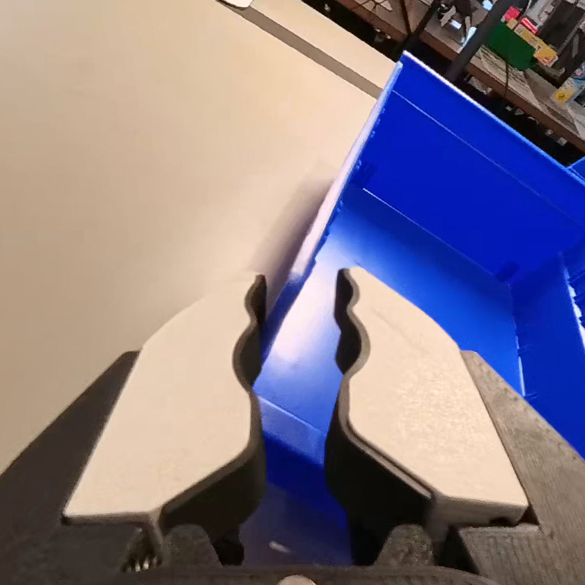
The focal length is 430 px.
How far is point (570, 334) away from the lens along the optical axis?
0.29 metres

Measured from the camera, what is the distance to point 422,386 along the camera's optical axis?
0.274 feet

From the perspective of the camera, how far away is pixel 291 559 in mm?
168

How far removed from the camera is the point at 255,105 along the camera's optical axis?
1.258 ft

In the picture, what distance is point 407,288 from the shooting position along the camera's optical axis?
31.2 centimetres

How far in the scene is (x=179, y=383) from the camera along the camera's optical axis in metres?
0.09

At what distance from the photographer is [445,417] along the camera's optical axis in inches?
3.02

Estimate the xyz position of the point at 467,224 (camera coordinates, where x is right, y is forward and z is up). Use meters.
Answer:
(0.151, 0.368, 0.057)

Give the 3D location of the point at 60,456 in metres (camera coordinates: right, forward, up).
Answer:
(-0.038, 0.072, -0.027)

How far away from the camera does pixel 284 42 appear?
504 mm

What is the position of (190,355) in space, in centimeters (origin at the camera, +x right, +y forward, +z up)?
(-2.2, 9.3, -1.4)

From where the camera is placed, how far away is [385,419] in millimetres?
77
